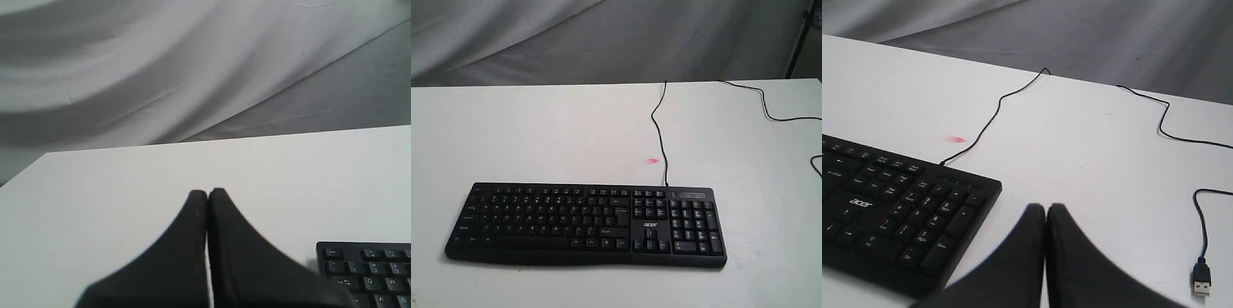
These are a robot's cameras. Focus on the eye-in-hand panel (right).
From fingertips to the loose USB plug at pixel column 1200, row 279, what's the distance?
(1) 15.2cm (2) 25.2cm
(2)

